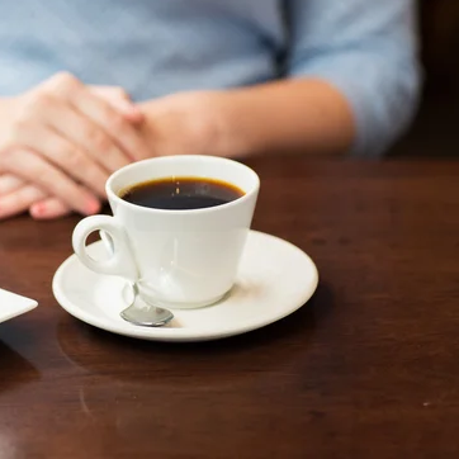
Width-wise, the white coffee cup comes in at 88 millimetres.
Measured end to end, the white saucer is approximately 151 millimetres.
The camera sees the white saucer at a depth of 898 millimetres.
